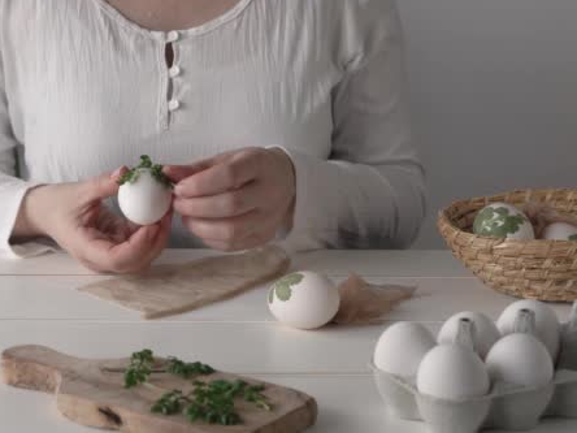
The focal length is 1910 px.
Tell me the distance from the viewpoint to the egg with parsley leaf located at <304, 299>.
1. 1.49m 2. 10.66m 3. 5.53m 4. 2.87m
1. 1.49m
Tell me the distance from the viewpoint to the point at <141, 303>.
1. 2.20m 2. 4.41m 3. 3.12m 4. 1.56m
4. 1.56m
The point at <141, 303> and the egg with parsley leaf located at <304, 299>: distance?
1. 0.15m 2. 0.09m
1. 0.15m
